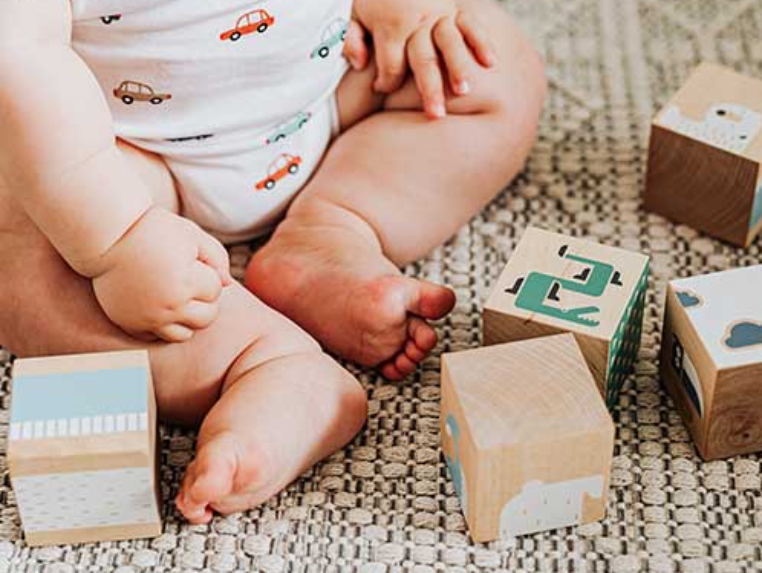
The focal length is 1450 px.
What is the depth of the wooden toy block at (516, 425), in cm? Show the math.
Edge pixels: (529, 338), (529, 534)
Real span ≈ 10.4 cm
Apparent span = 534 − 338 = 196 px
Depth = focal length × real span ÷ apparent span = 1450 × 10.4 ÷ 196 = 76.9 cm
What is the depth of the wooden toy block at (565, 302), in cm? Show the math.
Edge pixels: (498, 276), (639, 346)
Real span ≈ 9.2 cm
Apparent span = √((639 − 498)² + (346 − 276)²) = 157 px
Depth = focal length × real span ÷ apparent span = 1450 × 9.2 ÷ 157 = 85.0 cm
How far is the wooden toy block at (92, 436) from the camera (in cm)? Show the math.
Edge pixels: (80, 354), (80, 543)
Real span ≈ 10.1 cm
Apparent span = 543 − 354 = 189 px
Depth = focal length × real span ÷ apparent span = 1450 × 10.1 ÷ 189 = 77.5 cm
